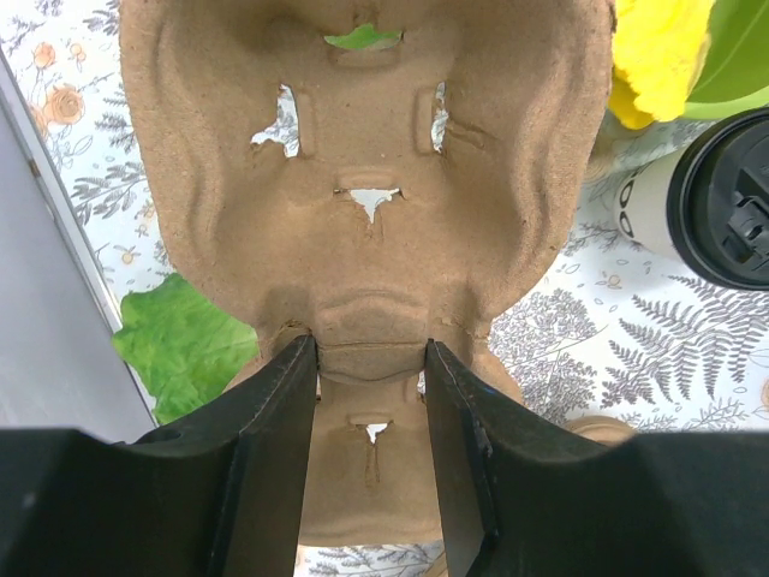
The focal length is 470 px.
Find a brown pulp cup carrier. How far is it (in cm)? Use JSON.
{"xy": [262, 227], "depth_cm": 14.3}
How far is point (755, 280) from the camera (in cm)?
22.5
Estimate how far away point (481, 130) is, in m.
0.13
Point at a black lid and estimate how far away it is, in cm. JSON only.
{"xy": [719, 185], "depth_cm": 21.8}
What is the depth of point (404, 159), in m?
0.15
